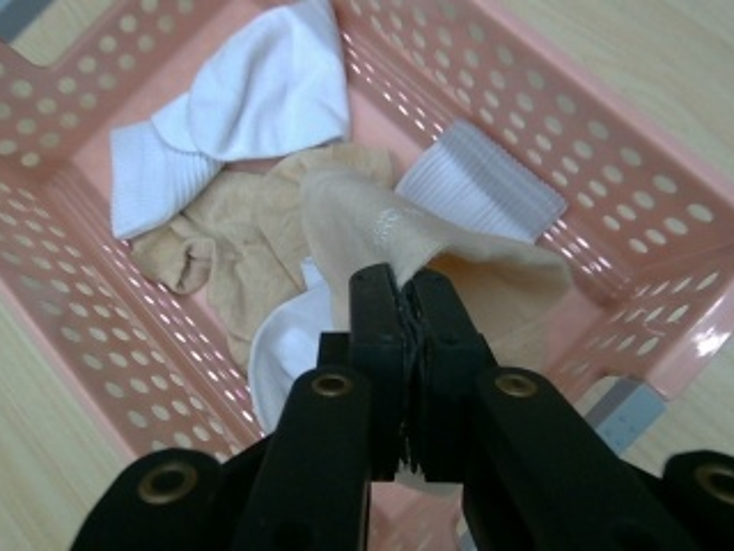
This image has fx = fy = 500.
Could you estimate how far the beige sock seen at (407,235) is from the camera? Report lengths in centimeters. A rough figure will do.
The beige sock seen at (407,235) sits about 12cm away.

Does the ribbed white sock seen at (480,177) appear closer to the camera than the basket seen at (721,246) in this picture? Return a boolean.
false

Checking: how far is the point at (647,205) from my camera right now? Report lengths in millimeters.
The camera is 194mm from the point at (647,205).

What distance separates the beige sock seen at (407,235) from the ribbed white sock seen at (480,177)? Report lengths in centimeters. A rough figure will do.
It comes to 13cm.

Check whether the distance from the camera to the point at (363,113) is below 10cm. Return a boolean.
false

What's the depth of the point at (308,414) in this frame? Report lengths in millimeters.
I'd estimate 66mm.

